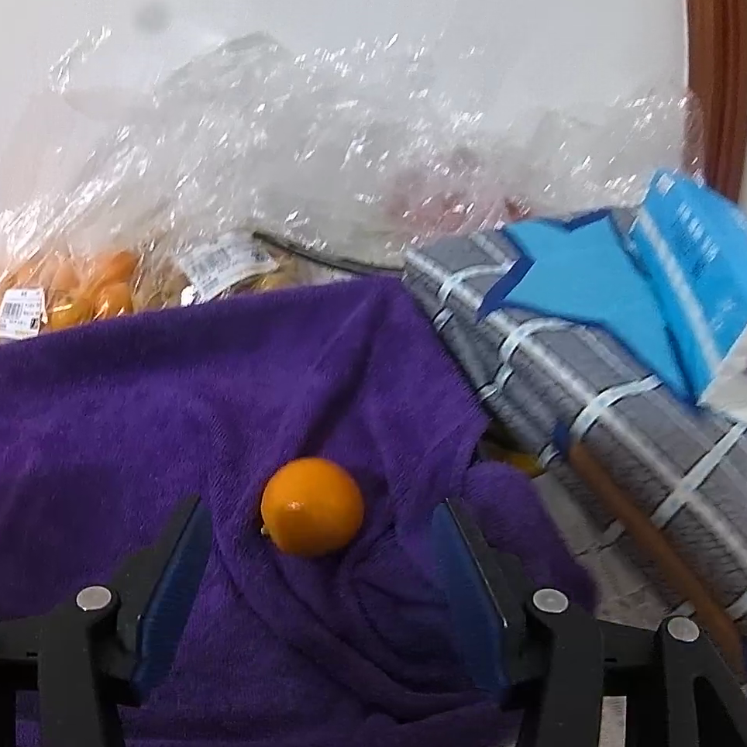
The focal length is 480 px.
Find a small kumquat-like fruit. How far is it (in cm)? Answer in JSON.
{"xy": [313, 506], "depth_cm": 15.2}
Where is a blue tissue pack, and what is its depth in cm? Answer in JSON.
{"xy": [724, 308], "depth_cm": 14.6}
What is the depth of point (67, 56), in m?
0.272
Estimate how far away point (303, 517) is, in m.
0.151
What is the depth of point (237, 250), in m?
0.284
